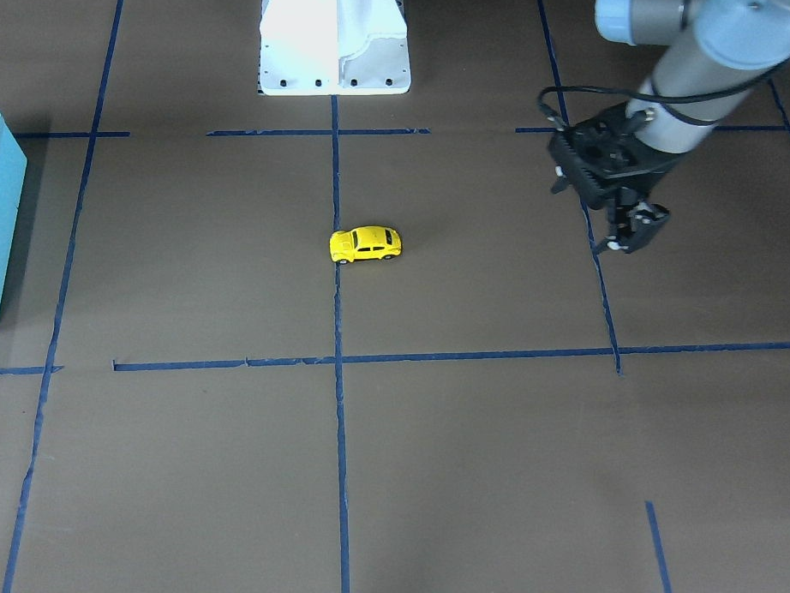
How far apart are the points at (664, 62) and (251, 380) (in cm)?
61.2
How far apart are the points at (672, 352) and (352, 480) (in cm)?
49.3
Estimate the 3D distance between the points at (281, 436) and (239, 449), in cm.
5.6
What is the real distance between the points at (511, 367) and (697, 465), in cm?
27.3
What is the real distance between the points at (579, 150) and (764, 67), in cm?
15.0
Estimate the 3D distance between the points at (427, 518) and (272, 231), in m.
0.470
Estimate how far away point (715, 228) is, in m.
0.953
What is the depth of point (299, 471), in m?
0.772
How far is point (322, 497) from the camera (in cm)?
75.9
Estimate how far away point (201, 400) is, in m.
0.805
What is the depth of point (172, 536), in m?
0.733
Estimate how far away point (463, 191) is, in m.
0.960
